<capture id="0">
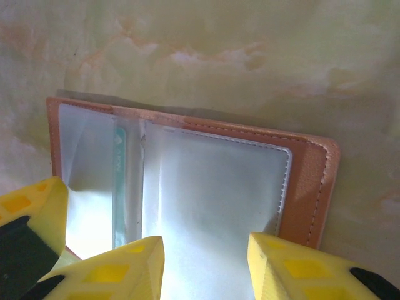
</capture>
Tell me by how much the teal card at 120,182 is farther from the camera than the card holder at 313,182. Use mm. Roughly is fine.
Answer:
Roughly 46 mm
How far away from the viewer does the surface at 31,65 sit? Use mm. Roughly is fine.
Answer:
Roughly 165 mm
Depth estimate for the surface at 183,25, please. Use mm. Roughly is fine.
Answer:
Roughly 101 mm
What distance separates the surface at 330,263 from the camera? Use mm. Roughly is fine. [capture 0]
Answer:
Roughly 67 mm
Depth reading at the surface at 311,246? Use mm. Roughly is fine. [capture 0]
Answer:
Roughly 87 mm
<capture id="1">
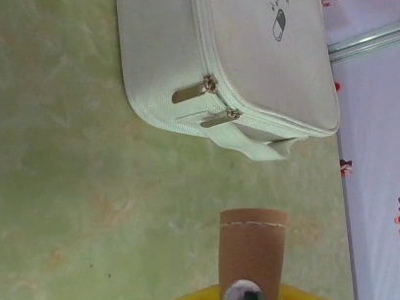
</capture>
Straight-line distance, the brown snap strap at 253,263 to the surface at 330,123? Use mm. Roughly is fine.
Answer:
Roughly 381 mm
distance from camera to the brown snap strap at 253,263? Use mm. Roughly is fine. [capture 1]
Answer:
Roughly 65 mm
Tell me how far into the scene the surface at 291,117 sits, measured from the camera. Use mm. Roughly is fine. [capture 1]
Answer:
Roughly 345 mm
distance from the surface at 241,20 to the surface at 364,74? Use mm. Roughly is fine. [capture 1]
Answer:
Roughly 555 mm
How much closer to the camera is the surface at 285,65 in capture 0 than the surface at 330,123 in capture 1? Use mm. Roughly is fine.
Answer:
335 mm
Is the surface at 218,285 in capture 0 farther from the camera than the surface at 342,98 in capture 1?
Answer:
Nope
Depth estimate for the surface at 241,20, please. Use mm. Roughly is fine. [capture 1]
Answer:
Roughly 309 mm
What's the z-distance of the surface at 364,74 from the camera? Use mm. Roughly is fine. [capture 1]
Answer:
Roughly 768 mm
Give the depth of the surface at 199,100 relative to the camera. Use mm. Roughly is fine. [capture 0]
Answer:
Roughly 103 mm
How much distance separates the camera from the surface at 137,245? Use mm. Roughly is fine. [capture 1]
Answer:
Roughly 303 mm
